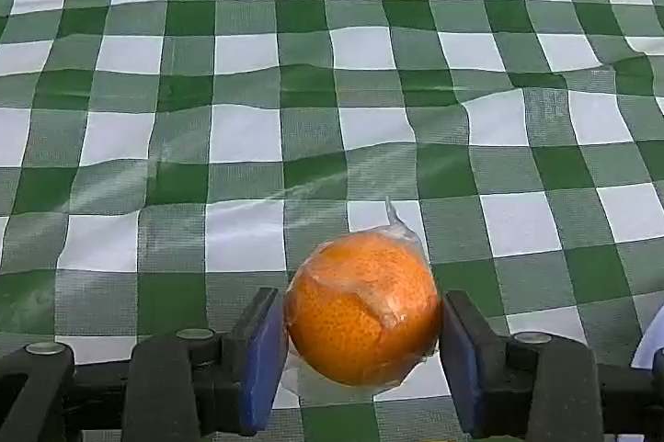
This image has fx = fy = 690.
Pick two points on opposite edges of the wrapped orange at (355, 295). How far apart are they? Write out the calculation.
Actual size ≈ 3.5 cm
Edges: (333, 240), (392, 386)
Size in the image = √((392 - 333)² + (386 - 240)²) = 157 px
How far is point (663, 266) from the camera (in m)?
0.293
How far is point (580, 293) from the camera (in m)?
0.283
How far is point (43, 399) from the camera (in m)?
0.076
